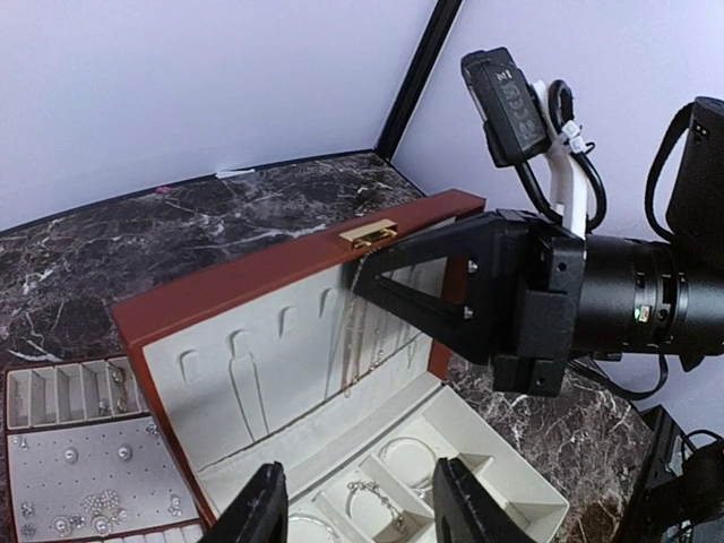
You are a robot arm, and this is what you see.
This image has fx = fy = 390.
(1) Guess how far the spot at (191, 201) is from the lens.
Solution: approx. 48 centimeters
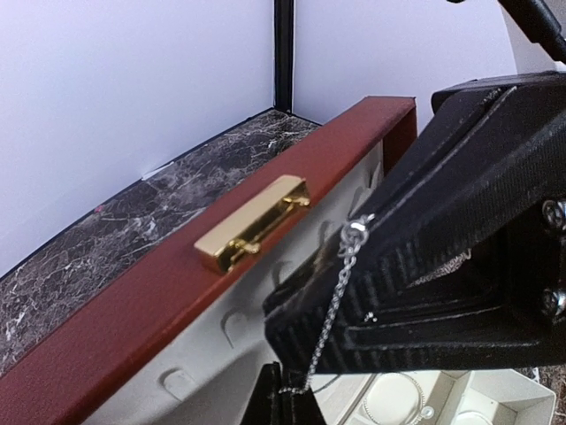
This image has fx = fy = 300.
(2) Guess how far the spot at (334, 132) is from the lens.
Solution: approx. 12 centimeters
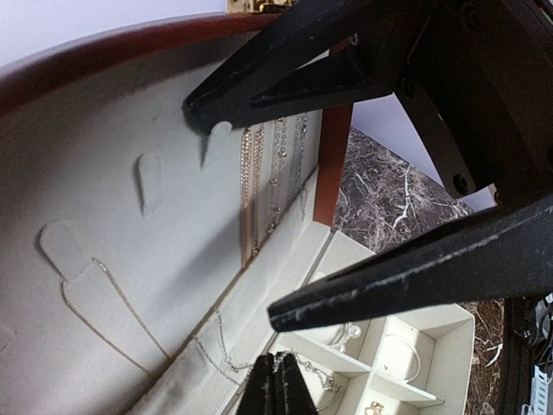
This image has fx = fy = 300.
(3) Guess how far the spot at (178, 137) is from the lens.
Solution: approx. 7 centimeters
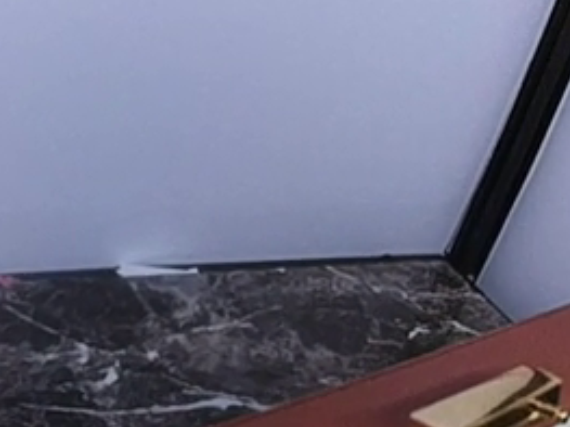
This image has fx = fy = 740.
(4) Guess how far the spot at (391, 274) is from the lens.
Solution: approx. 64 centimeters
